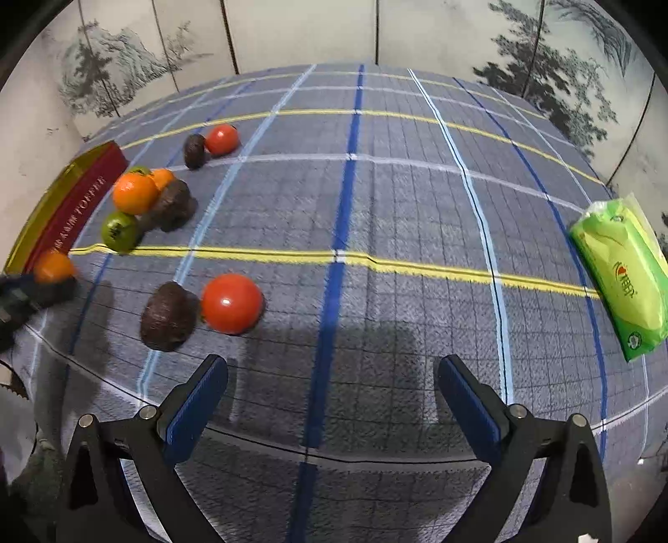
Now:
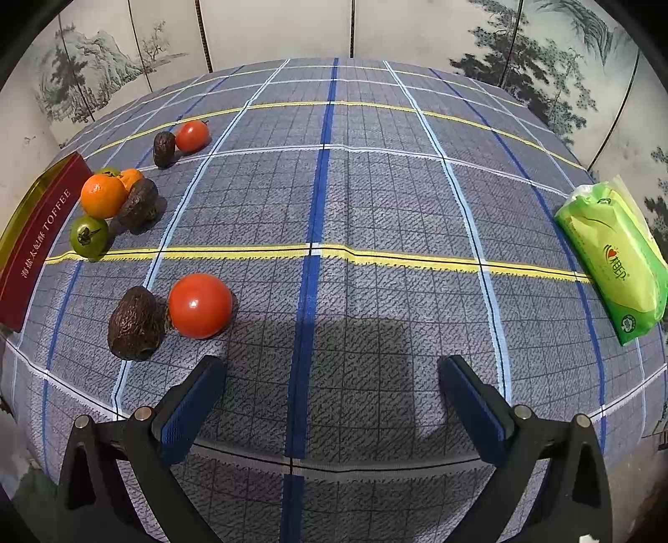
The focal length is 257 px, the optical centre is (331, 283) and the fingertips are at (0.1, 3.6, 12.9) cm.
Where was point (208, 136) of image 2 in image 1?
[238, 140]
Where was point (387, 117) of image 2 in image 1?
[411, 128]
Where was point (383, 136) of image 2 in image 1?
[406, 148]
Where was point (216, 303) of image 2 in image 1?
[247, 302]
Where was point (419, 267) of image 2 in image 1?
[436, 276]
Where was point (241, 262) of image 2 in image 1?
[270, 264]
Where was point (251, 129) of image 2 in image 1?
[280, 135]
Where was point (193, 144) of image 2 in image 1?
[223, 147]
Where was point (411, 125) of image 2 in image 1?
[434, 136]
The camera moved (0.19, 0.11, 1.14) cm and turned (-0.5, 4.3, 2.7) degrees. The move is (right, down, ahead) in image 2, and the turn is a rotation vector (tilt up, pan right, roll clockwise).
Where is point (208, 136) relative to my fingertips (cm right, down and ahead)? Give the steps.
In image 1: (238, 140)
Lens distortion: too large to triangulate
Depth ≈ 20.0 cm
Right of the camera ≈ -12.0 cm
Down from the camera ≈ -14.4 cm
From the fingertips = (right, down, depth) - fingertips = (-12.0, -14.4, 20.0) - (0.1, 3.6, 12.9) = (-12.1, -18.0, 7.1) cm
Is that point where the fingertips would close? no
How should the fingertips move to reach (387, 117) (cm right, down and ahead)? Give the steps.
In image 1: (411, 128)
Lens distortion: too large to triangulate
Depth ≈ 22.8 cm
Right of the camera ≈ 6.0 cm
Down from the camera ≈ -17.8 cm
From the fingertips = (right, down, depth) - fingertips = (6.0, -17.8, 22.8) - (0.1, 3.6, 12.9) = (5.9, -21.4, 9.9) cm
Is that point where the fingertips would close? no
